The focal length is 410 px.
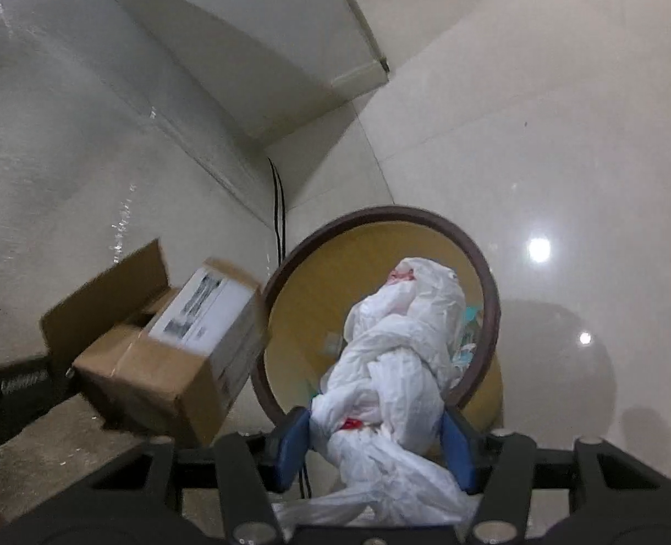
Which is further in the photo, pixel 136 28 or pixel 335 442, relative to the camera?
pixel 136 28

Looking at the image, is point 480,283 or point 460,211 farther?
point 460,211

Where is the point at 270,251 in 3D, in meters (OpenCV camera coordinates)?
(-0.123, -0.041, 0.769)

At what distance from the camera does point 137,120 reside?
0.545 meters

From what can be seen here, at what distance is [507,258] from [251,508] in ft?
2.010

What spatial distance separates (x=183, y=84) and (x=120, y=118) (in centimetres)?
27.7

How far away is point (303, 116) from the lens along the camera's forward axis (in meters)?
1.049

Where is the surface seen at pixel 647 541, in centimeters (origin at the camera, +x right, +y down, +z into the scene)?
(4.7, 4.0, 3.8)

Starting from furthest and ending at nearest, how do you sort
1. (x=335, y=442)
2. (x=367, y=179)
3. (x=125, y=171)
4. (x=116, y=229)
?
1. (x=367, y=179)
2. (x=125, y=171)
3. (x=116, y=229)
4. (x=335, y=442)

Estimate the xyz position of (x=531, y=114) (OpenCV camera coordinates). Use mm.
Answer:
(386, -333, 725)

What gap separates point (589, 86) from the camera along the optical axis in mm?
693

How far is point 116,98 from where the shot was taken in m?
0.511

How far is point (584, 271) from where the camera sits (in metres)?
0.528

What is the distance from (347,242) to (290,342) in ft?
0.410

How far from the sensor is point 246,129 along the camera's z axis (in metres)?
1.040

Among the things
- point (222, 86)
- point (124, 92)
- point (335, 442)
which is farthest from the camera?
point (222, 86)

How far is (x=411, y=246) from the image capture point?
0.429 m

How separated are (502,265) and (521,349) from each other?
141mm

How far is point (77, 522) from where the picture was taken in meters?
0.049

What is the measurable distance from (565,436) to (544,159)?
48.5 centimetres

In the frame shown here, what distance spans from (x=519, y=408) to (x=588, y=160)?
17.99 inches

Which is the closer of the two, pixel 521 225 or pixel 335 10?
pixel 521 225

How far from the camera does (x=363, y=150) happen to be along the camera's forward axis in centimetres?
89.1
